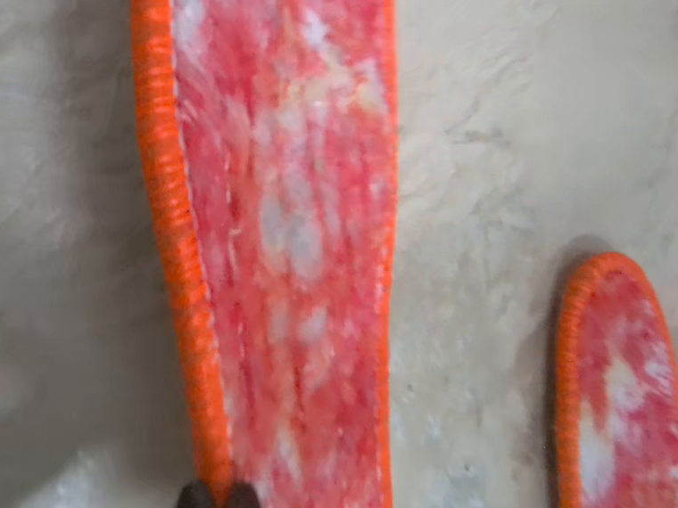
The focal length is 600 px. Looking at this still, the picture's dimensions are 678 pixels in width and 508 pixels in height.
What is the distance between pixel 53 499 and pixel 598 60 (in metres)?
0.204

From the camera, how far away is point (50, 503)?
0.104 m

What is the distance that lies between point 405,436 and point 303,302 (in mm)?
60

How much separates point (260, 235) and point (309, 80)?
32 mm

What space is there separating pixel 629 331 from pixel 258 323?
152 mm

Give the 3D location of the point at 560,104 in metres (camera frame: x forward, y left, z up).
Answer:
(0.203, -0.068, 0.046)

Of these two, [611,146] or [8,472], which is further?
[611,146]

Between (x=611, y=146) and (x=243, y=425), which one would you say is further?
(x=611, y=146)

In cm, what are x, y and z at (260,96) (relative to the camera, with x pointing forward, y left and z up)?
(11.2, 1.5, 2.9)

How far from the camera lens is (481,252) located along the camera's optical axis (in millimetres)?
182

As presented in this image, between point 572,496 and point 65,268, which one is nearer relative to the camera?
point 65,268

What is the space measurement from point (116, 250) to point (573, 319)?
0.480 ft

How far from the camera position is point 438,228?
16.8 cm

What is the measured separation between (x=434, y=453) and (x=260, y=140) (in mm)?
101

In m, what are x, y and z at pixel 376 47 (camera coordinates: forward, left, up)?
(0.133, -0.007, 0.044)

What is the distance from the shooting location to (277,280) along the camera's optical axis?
0.118m

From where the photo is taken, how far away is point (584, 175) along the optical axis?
0.216 metres

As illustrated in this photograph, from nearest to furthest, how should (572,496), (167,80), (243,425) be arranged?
(167,80) → (243,425) → (572,496)

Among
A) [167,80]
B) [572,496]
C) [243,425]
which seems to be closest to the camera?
[167,80]

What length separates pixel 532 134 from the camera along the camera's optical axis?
194 mm

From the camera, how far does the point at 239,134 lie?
0.108 meters

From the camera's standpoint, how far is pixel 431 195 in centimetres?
16.5

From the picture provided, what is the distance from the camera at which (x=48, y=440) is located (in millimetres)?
102
